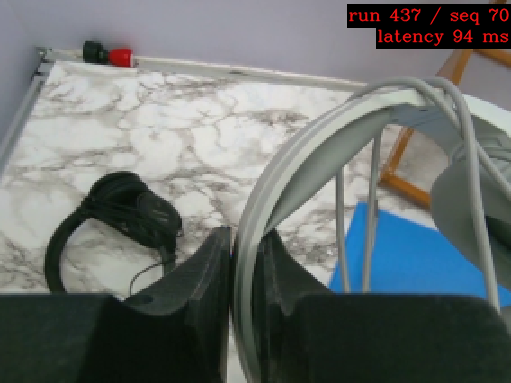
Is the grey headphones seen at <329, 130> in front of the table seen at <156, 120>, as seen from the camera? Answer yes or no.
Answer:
Yes.
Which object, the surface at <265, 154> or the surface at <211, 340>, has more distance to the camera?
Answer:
I think the surface at <265, 154>.
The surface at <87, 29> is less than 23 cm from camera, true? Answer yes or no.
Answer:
No.
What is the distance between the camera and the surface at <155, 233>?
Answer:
The depth is 39.8 cm.
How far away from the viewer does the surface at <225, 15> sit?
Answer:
Its depth is about 52.9 cm.
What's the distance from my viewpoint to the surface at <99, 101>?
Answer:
54.9 cm, roughly.
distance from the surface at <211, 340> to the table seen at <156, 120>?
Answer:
About 50.6 cm apart.
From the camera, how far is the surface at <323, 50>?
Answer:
Depth: 57.3 cm.
